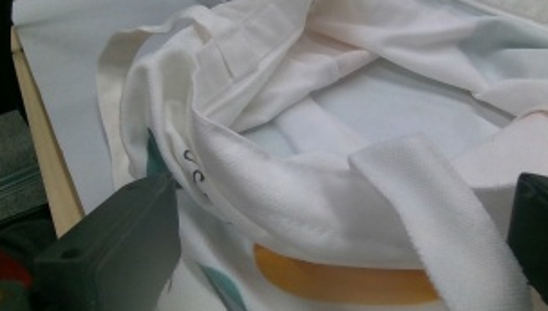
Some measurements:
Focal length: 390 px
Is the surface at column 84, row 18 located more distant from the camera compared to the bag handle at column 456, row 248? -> Yes
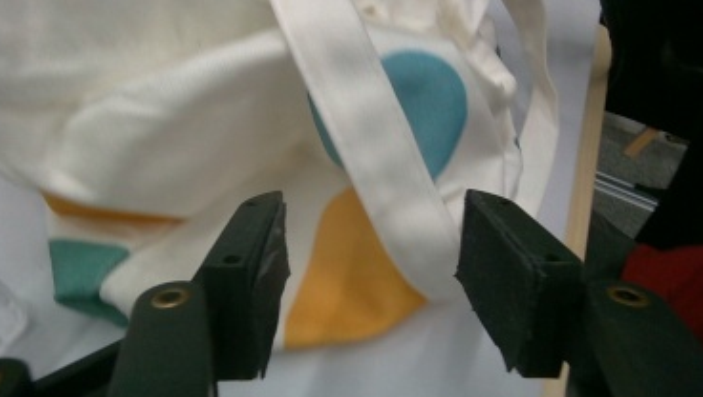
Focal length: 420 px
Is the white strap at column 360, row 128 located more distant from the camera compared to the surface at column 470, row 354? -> No
